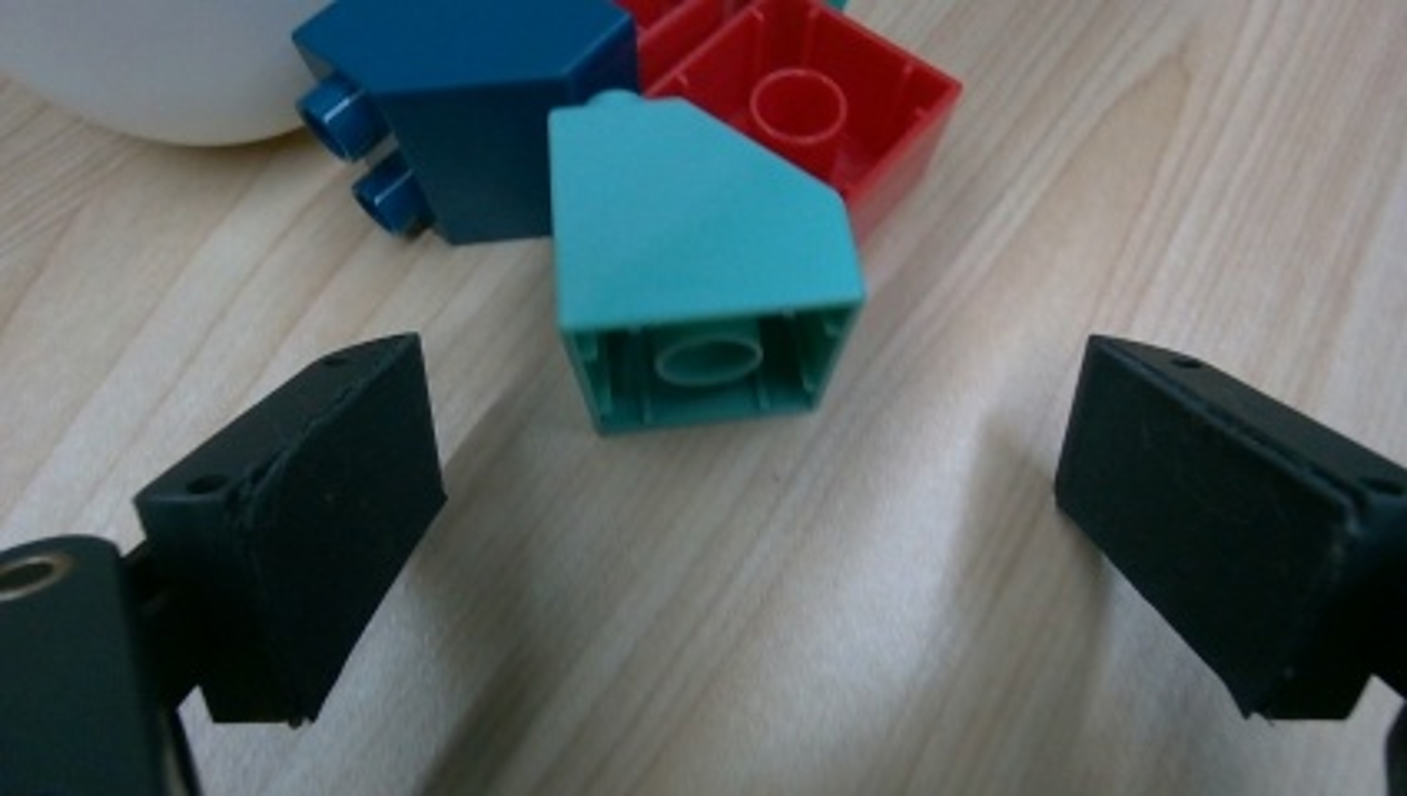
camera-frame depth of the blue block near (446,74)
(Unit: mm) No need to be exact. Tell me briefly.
87 millimetres.

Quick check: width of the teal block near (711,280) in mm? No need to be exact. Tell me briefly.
Around 29 millimetres across.

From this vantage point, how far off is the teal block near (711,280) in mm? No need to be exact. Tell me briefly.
75 millimetres.

